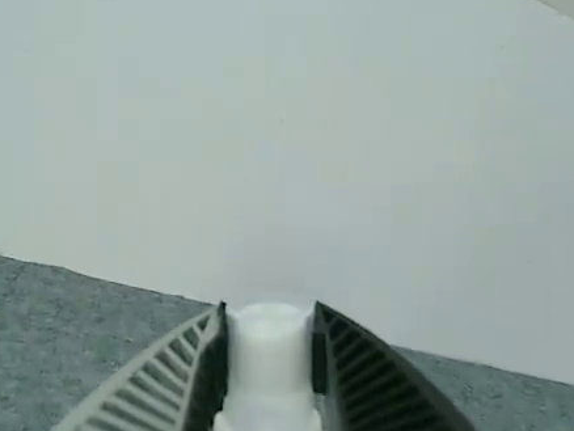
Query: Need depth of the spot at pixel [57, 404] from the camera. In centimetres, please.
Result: Its depth is about 43.0 centimetres.
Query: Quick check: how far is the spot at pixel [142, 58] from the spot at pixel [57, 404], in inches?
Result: Close to 10.5 inches.
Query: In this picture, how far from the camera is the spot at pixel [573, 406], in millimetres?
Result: Close to 627 millimetres.
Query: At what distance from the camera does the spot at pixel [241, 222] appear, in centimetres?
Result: Close to 54.4 centimetres.
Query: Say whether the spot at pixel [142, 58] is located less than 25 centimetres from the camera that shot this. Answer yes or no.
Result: No.
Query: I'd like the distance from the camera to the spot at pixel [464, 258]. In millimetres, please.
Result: Somewhere near 573 millimetres.
